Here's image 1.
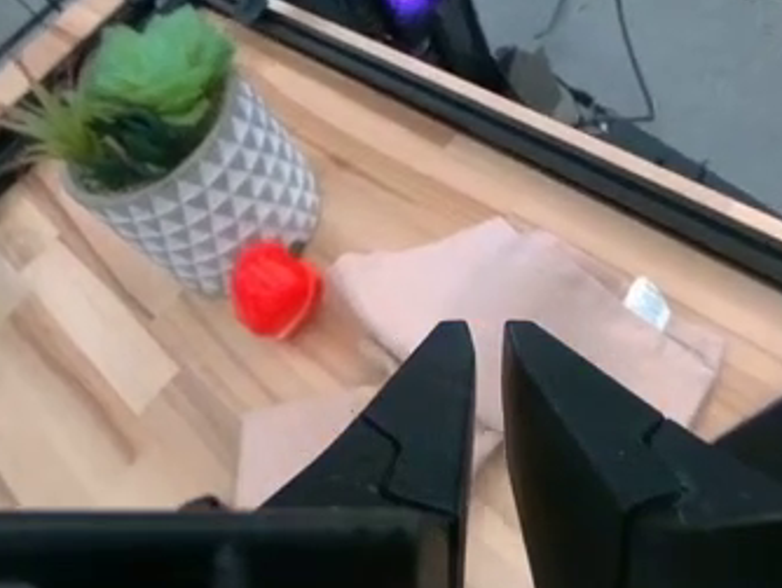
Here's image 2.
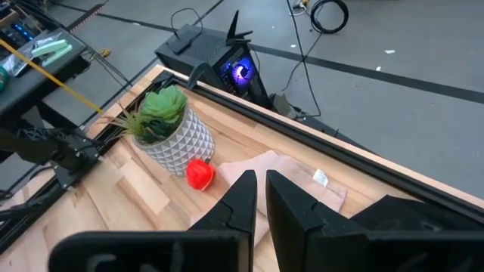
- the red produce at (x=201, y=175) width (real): 2.4 inches
